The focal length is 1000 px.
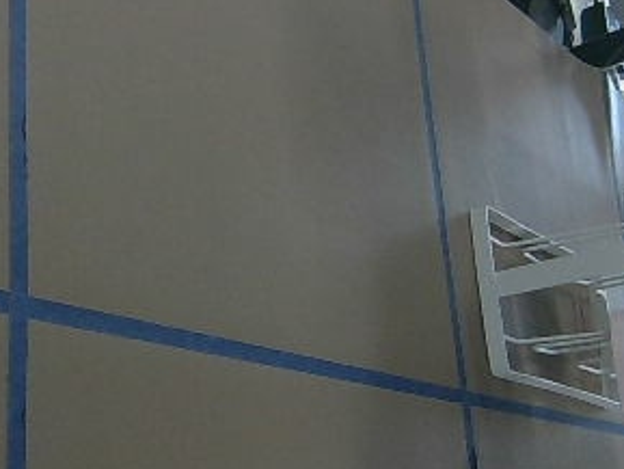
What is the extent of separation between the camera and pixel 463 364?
0.73 m

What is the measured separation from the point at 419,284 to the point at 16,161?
350mm

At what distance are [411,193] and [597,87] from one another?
1.654 ft

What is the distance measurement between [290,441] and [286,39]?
257mm

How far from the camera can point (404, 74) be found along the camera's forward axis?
2.540 ft

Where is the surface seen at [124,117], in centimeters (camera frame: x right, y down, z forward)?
(-9.4, -5.9, 49.8)

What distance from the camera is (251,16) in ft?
2.03

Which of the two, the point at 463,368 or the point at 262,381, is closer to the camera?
the point at 262,381

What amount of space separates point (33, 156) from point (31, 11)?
74mm

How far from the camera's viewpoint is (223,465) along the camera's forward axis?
0.50 meters

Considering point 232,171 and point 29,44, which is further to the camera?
point 232,171

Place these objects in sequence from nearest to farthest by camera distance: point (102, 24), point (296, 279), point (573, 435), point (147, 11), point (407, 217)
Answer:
point (102, 24)
point (147, 11)
point (296, 279)
point (407, 217)
point (573, 435)

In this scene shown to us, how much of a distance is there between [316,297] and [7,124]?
0.23m

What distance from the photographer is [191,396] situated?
487 millimetres

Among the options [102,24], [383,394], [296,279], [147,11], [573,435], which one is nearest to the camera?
[102,24]

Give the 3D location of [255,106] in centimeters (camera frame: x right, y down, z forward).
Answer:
(-3.3, -7.6, 59.9)

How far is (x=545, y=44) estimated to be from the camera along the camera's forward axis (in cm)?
104.9

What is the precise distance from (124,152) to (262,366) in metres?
0.14

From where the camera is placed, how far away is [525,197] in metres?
0.90

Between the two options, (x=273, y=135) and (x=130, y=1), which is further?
(x=273, y=135)

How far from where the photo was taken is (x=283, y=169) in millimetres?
606

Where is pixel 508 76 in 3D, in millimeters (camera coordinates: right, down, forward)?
(176, -143, 948)

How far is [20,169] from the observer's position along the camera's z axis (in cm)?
43.3
